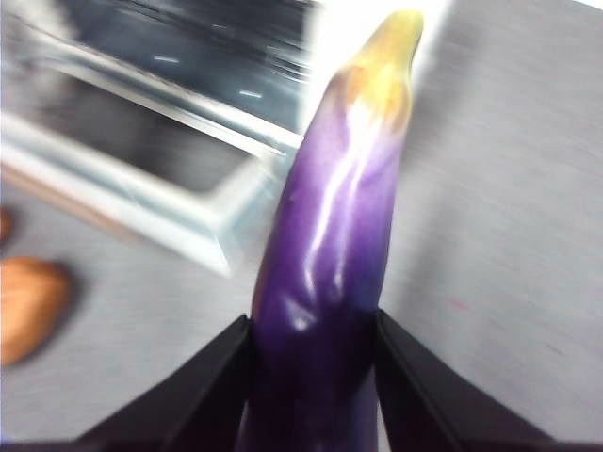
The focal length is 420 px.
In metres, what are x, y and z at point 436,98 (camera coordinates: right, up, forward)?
(0.153, 0.152, 0.512)

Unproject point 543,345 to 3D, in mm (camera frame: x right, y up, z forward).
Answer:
(210, -108, 383)

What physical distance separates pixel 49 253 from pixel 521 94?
0.55 m

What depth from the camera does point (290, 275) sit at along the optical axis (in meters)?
0.10

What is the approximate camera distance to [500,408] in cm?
7.4

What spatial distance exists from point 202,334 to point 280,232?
11.05 inches

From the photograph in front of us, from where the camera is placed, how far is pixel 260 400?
0.329ft

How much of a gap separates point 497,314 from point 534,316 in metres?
0.04

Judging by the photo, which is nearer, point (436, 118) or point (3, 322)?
point (3, 322)

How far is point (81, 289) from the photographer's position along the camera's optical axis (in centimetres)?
36.5

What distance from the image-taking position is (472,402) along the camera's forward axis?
0.07 metres

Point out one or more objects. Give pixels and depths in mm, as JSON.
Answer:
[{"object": "eggplant", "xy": [325, 272], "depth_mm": 98}, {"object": "counter", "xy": [499, 234], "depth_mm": 432}]

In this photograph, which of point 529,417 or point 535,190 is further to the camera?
point 535,190

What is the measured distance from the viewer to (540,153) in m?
0.49

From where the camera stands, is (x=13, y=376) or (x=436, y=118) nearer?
(x=13, y=376)

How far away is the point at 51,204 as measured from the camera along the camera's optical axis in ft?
1.30

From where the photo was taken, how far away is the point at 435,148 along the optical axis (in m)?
0.48

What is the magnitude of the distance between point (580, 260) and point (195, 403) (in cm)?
45.8
